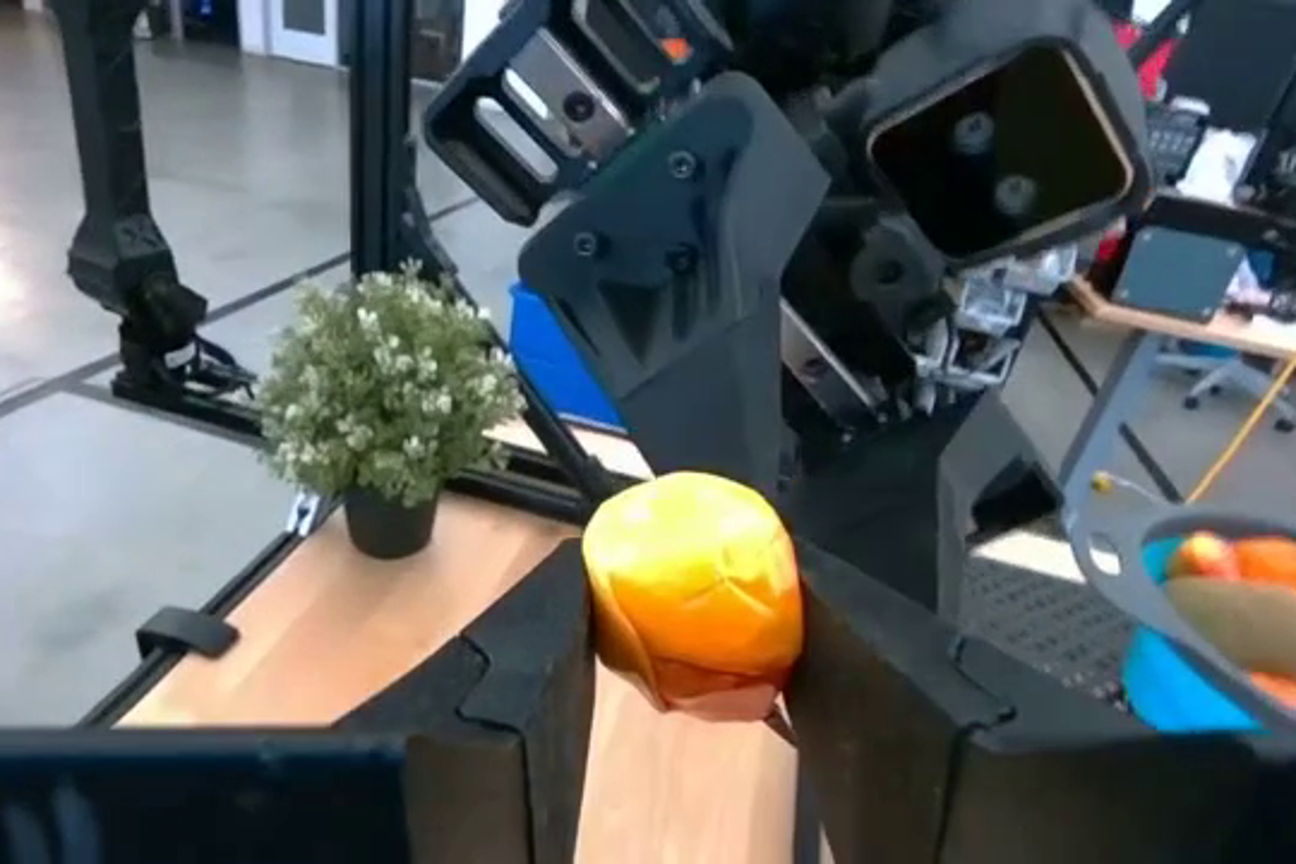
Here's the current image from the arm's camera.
<question>How wide does the plant measure (cm)? Roughly is fine. Return JSON.</question>
<answer>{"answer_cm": 17}</answer>
<question>Which has more distance from the camera: the plant or the orange toy fruit at (687, 541)? Return JSON.</question>
<answer>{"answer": "plant"}</answer>
